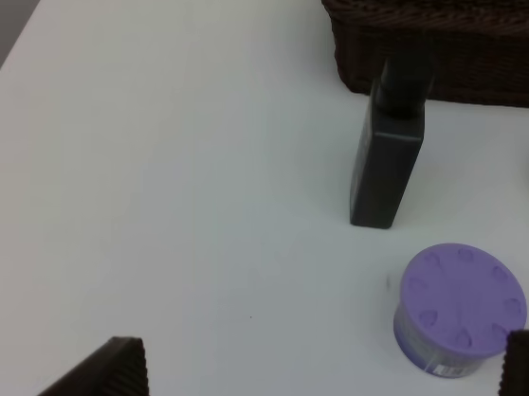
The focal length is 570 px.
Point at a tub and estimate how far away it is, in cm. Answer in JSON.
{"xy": [463, 307], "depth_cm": 34.7}
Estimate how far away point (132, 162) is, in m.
0.463
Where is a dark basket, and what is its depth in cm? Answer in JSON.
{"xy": [455, 67], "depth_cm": 48.4}
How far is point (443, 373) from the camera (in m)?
0.370
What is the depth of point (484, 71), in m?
0.487
